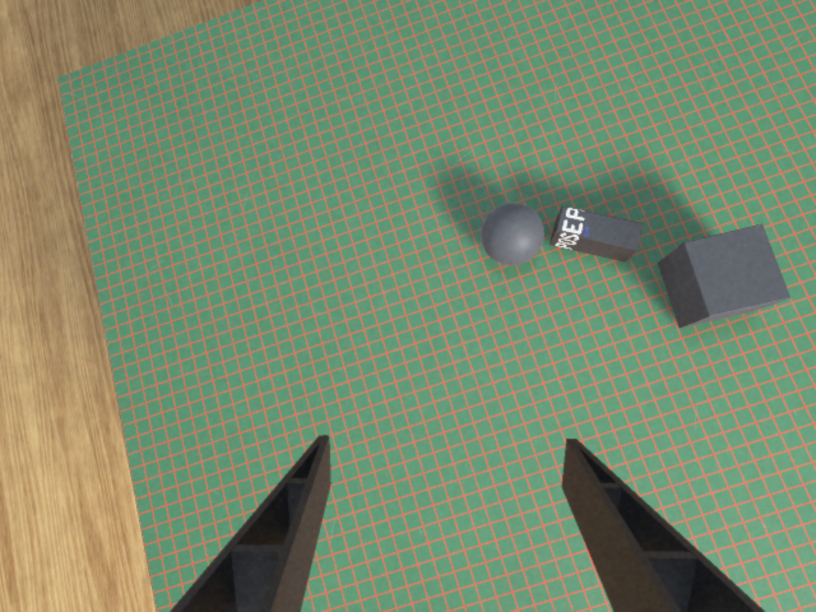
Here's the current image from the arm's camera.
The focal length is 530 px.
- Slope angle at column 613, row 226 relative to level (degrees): 0
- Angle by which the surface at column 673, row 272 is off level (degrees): 90
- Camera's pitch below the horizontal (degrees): 77
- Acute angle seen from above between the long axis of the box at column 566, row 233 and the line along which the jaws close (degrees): 15
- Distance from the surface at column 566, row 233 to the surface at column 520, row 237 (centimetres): 3.3
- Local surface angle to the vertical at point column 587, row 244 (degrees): 2
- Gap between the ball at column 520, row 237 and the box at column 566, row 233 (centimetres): 0.7
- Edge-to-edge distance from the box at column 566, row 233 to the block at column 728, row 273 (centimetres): 2.1
